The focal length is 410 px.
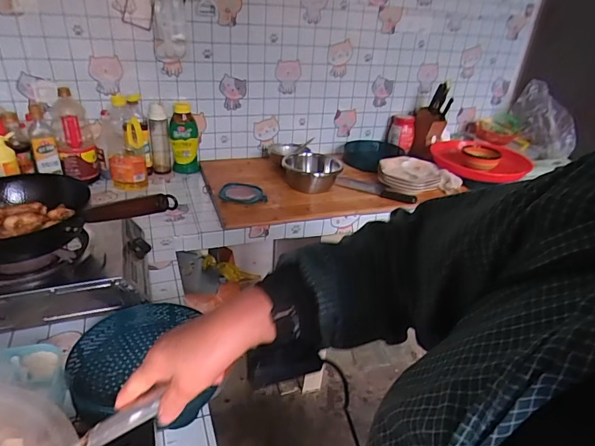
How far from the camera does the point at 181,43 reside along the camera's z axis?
53.08 inches

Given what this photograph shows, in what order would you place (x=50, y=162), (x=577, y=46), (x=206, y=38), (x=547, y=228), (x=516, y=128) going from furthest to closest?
(x=516, y=128)
(x=577, y=46)
(x=206, y=38)
(x=50, y=162)
(x=547, y=228)

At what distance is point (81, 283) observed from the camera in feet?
2.438

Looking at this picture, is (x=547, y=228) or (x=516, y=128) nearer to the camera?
(x=547, y=228)

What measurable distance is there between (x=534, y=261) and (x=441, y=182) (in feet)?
3.870

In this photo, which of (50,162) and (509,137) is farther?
(509,137)

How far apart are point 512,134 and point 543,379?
5.702ft

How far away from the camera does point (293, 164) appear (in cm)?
135.4

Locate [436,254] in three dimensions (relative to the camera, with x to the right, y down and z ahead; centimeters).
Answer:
(11.8, 2.7, 35.2)

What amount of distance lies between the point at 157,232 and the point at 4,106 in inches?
26.42

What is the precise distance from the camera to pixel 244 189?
1.263m

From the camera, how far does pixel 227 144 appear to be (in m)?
1.519

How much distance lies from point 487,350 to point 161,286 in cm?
78.1

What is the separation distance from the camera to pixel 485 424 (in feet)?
0.626

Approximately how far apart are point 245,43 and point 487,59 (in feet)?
3.167

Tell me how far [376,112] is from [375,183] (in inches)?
14.63

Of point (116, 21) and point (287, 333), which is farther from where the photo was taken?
point (116, 21)

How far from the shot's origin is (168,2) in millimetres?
1300

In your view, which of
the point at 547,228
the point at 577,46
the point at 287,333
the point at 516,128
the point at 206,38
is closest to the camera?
the point at 547,228

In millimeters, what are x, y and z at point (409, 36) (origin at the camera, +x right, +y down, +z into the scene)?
(409, -679, 1506)

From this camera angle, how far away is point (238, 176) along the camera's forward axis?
1.411m

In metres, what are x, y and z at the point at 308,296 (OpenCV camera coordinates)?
(0.010, 0.068, 0.383)

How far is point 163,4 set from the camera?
1309mm
